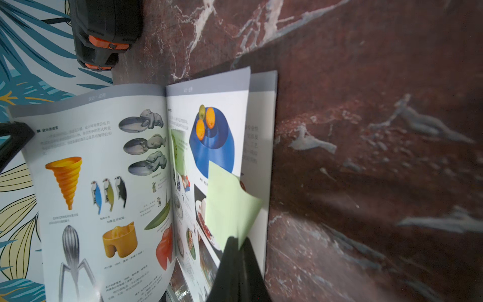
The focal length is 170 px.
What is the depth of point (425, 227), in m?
0.066
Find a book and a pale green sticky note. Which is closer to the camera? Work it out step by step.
Book: at (126, 147), depth ~ 18.9 cm
Pale green sticky note: at (234, 208), depth ~ 10.3 cm
Comparison: 10.3 < 18.9
Answer: pale green sticky note
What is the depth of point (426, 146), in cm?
6.3
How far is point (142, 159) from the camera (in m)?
0.197
